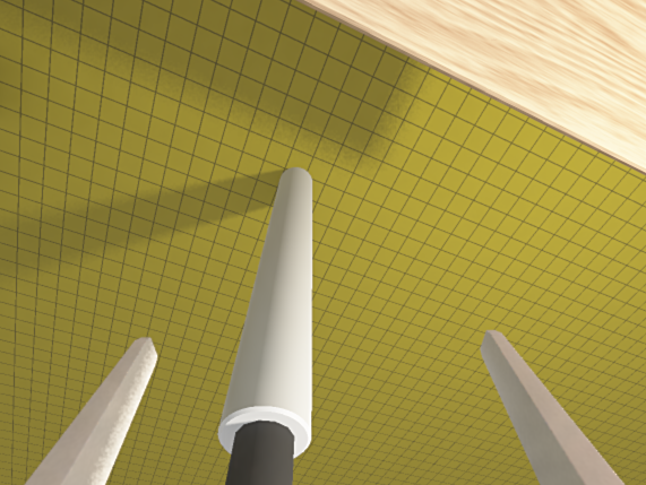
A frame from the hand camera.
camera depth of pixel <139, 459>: 62.3 in
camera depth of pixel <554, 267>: 44.8 in
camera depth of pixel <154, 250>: 42.2 in
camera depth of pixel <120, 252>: 42.2 in
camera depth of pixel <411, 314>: 48.0 in
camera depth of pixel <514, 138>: 36.8 in
